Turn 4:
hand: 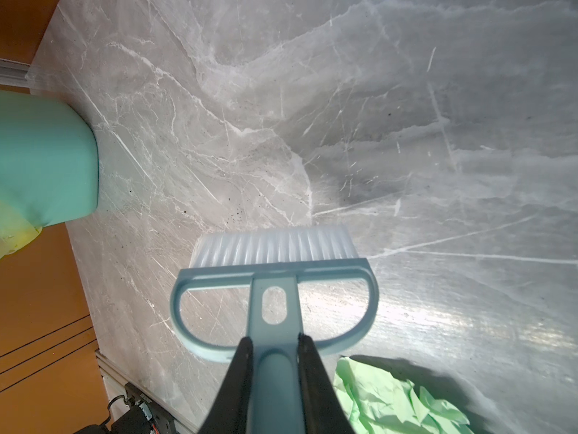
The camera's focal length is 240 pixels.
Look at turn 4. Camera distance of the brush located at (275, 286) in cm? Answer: 10.6 centimetres
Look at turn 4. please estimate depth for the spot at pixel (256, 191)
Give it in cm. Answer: 23.3 centimetres
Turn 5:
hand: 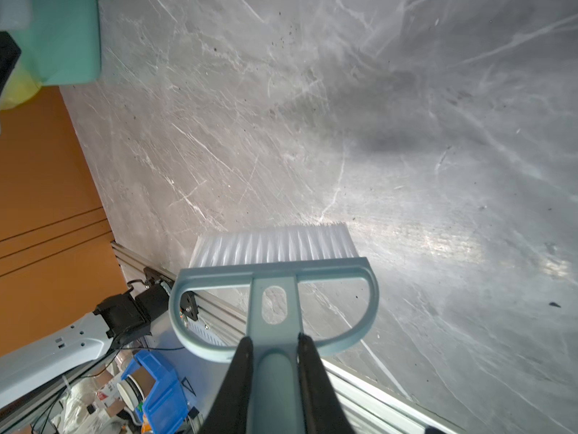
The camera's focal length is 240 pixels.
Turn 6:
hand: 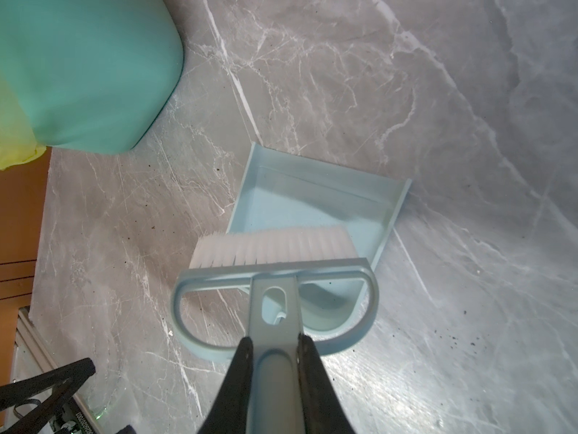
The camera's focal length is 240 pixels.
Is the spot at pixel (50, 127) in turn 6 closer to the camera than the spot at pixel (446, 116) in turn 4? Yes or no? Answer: No
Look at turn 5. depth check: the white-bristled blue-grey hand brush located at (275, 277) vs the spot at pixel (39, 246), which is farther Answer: The spot at pixel (39, 246)
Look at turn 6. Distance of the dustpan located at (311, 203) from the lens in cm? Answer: 20.1 centimetres
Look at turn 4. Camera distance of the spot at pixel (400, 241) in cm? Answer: 17.3 centimetres
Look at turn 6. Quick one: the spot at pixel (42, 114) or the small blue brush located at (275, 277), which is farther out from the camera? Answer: The spot at pixel (42, 114)
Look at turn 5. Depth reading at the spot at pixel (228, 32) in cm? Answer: 23.0 centimetres
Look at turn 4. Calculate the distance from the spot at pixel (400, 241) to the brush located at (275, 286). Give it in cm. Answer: 10.7 centimetres
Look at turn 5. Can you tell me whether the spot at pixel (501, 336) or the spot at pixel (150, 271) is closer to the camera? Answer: The spot at pixel (501, 336)
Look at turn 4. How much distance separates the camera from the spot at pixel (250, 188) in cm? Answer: 23.6 centimetres
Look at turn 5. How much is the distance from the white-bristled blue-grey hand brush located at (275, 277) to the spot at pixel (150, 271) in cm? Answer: 57.5 centimetres
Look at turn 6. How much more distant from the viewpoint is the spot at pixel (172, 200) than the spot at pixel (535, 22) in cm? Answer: 13.4 centimetres
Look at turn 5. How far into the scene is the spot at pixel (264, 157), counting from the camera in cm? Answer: 26.0 centimetres
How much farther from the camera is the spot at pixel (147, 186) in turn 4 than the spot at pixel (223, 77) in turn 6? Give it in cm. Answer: 10.0 centimetres
